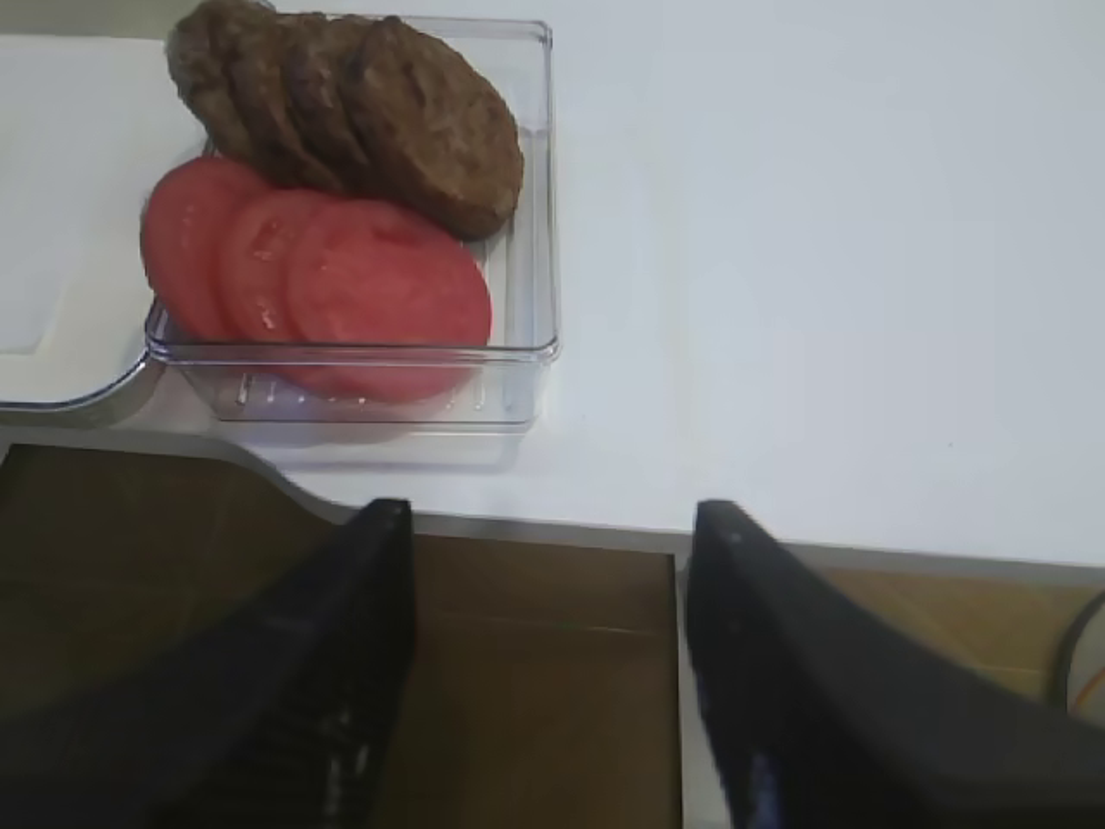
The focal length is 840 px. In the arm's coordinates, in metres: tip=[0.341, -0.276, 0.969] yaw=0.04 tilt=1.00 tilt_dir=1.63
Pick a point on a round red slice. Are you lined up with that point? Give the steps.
Round red slice: at (194, 206)
Going straight down, the gripper lands at: (560, 781)
Error right in the picture ≈ -0.122 m
Error up in the picture ≈ 0.164 m
Picture right, in the arm's axes = (cos(yaw), sin(yaw)) = (cos(0.04), sin(0.04)) = (0.999, 0.040)
Picture up, in the arm's axes = (-sin(yaw), cos(yaw)) = (-0.040, 0.999)
Move = error right · picture right + error up · picture up = -0.122 · (0.999, 0.040) + 0.164 · (-0.040, 0.999) = (-0.128, 0.159) m
New position = tip + move = (0.341, -0.276) + (-0.128, 0.159) = (0.213, -0.117) m
Length of the move = √((-0.128)² + 0.159²) = 0.204 m
Lined up (within 0.02 m)? 0.204 ≥ 0.02, so no
